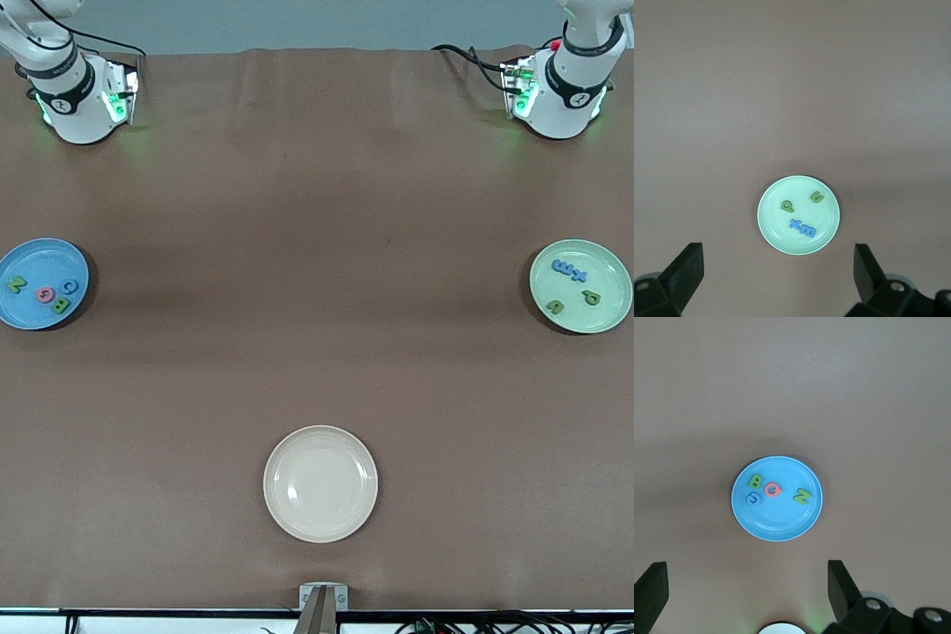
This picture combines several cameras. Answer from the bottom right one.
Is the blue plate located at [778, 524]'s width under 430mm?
Yes

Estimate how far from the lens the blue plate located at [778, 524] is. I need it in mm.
Approx. 623mm

